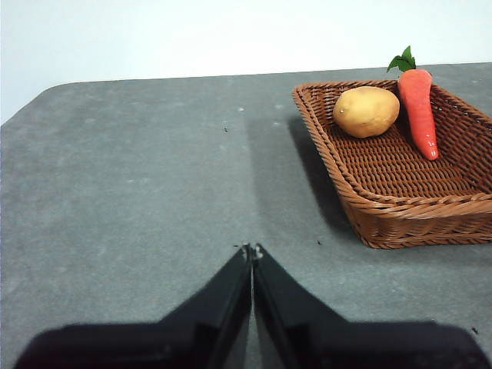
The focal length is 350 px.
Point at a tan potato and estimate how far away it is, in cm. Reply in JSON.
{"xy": [366, 111], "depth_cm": 40.7}
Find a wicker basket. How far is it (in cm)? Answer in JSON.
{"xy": [402, 199], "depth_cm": 24.3}
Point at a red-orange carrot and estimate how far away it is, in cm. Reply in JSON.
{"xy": [416, 81], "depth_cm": 44.2}
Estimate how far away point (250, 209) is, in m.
0.345
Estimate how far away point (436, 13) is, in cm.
72.3
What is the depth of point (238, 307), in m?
0.099
